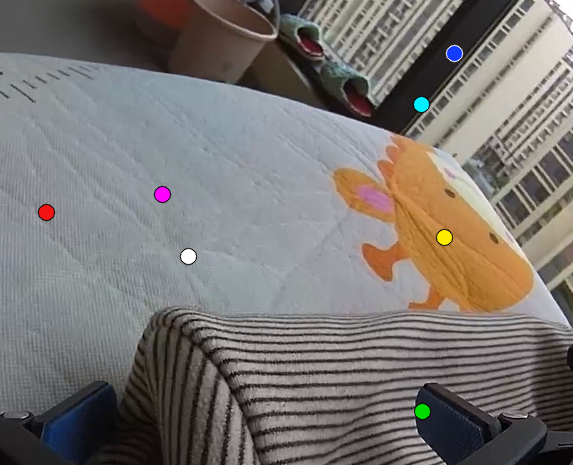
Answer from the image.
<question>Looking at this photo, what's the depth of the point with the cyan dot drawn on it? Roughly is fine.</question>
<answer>1.16 m.</answer>
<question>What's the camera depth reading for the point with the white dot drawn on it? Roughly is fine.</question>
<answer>0.19 m.</answer>
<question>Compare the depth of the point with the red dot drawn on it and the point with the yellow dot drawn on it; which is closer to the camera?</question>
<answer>The point with the red dot drawn on it.</answer>
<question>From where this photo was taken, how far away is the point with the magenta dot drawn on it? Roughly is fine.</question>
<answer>0.21 m.</answer>
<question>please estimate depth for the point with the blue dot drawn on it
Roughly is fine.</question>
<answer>1.07 m.</answer>
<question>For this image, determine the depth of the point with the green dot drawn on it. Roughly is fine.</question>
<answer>0.13 m.</answer>
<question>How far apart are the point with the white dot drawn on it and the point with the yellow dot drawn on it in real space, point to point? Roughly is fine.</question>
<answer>0.23 m.</answer>
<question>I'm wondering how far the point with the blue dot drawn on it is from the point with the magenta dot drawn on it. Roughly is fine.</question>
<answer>1.08 m.</answer>
